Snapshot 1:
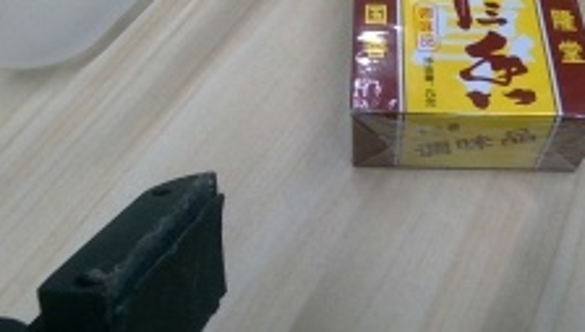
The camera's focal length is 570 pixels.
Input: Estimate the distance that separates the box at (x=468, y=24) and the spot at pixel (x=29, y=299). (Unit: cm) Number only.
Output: 12.1
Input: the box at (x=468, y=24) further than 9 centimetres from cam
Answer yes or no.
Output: yes
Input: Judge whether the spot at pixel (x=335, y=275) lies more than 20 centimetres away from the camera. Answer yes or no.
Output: no
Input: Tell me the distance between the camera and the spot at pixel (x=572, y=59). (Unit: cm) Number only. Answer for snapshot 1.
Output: 12.8
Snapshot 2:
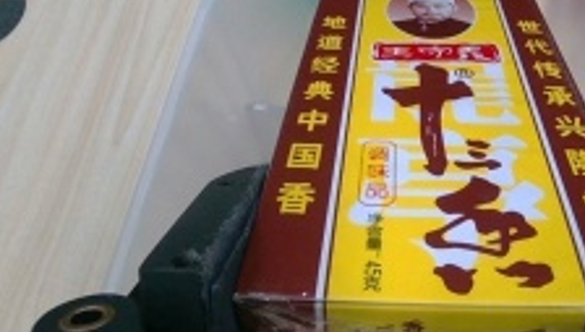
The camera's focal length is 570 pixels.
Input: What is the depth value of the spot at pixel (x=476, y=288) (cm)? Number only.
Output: 7.0
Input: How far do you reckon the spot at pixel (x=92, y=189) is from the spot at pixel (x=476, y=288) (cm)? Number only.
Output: 21.8
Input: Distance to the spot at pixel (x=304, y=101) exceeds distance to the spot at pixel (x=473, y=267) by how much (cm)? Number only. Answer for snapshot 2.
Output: 3.6
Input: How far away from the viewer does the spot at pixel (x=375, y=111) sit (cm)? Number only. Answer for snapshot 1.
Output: 12.7
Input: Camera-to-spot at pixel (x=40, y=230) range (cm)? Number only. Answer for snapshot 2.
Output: 25.6
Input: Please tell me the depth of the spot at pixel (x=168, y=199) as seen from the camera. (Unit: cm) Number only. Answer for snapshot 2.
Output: 16.2
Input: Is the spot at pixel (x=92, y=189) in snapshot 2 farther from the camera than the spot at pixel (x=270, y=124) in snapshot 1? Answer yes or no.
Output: yes
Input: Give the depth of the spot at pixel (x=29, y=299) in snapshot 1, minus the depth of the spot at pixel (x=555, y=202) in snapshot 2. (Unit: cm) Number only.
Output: 5.9
